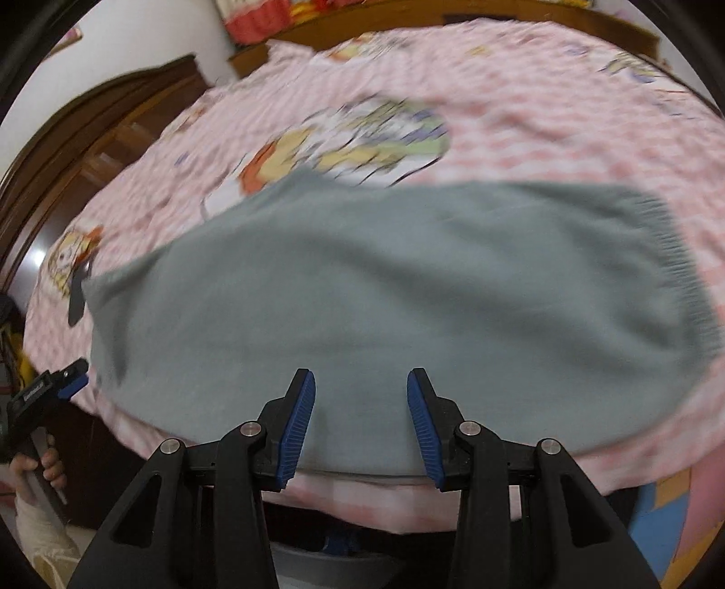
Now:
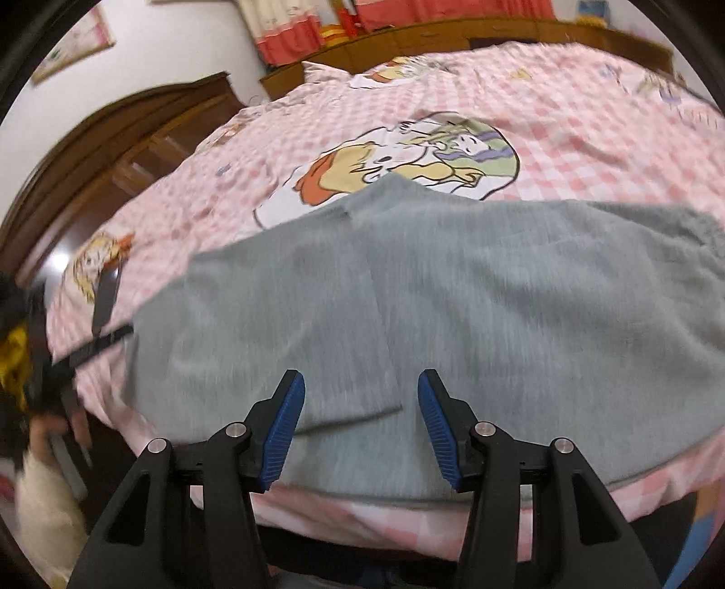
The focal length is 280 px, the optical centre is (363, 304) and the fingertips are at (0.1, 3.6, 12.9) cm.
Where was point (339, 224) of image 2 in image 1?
[256, 218]
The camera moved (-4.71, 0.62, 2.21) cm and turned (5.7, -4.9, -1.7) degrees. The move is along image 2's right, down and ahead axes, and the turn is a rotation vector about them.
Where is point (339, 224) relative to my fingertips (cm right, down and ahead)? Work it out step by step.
In image 1: (256, 218)
Lens distortion: too large to triangulate
Depth by eye: about 19.4 cm
Right of the camera: about -1.7 cm
Down from the camera: about -5.7 cm
Offset = (right, down, depth) - fingertips = (-1.7, -5.7, 19.4) - (0.1, 3.6, 12.9) = (-1.8, -9.3, 6.5) cm
If I closed now, would that point be between the fingertips? no
